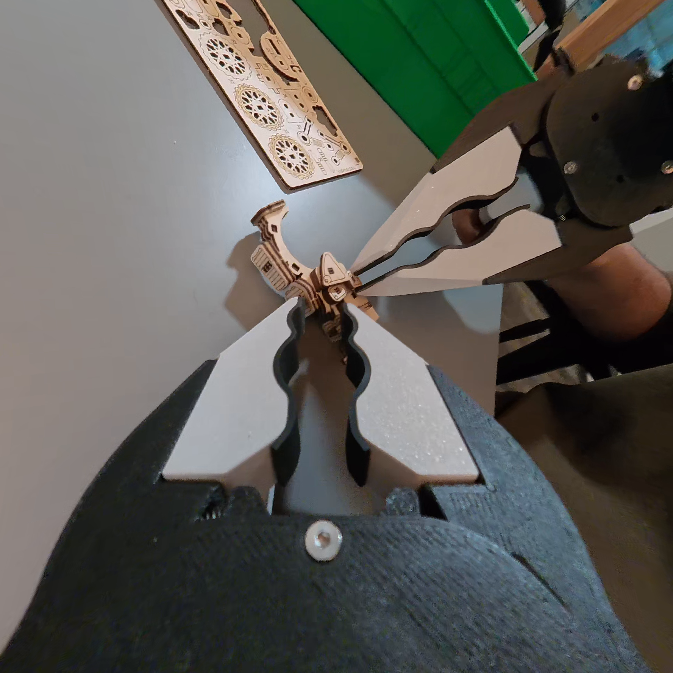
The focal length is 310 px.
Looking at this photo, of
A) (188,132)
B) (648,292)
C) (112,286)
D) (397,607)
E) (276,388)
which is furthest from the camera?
(648,292)

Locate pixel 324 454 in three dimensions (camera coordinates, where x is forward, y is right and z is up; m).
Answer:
(0.153, -0.007, -0.059)

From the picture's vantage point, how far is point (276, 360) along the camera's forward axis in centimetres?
9.5

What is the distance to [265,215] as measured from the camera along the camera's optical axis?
0.15 meters

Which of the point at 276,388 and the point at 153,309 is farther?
the point at 153,309

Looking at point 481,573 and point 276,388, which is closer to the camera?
point 481,573

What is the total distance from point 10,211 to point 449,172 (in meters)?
0.18

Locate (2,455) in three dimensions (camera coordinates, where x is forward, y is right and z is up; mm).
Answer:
(88, -99, -35)

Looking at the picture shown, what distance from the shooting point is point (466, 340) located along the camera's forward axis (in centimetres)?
26.9

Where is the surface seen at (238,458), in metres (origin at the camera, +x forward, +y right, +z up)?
(0.066, -0.022, -0.027)

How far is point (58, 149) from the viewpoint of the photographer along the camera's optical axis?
12.1 centimetres

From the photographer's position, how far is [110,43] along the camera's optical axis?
0.486 ft

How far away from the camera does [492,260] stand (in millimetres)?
156

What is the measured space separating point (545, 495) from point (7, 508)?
13.9 centimetres

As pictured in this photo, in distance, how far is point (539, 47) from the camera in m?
1.23

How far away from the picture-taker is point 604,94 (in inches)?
5.55

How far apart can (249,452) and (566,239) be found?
0.17m

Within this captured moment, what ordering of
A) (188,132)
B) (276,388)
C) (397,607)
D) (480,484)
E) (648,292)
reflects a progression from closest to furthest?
1. (397,607)
2. (480,484)
3. (276,388)
4. (188,132)
5. (648,292)

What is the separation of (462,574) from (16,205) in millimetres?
171

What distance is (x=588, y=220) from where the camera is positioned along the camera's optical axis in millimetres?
149

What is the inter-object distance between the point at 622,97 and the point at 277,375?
19.6cm

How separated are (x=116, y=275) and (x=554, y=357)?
1.552ft

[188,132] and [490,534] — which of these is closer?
[490,534]
